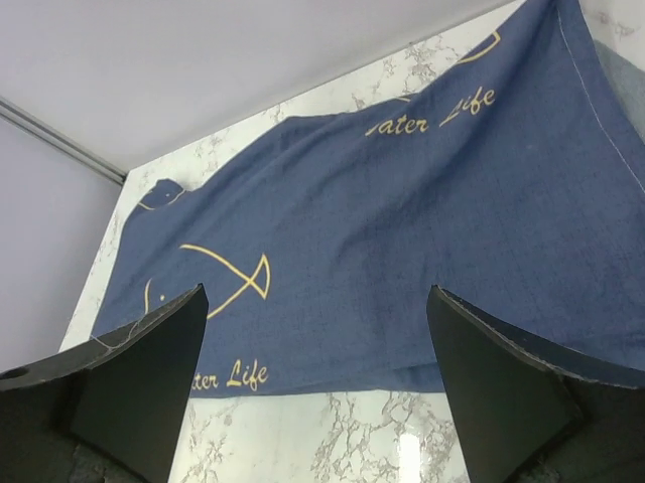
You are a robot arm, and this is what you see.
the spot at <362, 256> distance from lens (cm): 36.2
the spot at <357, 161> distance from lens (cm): 40.5
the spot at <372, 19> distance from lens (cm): 58.7
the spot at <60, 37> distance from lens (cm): 66.8
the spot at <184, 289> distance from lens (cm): 48.2
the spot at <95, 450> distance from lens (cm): 7.6
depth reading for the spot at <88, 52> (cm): 69.0
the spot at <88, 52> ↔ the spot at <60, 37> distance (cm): 4.3
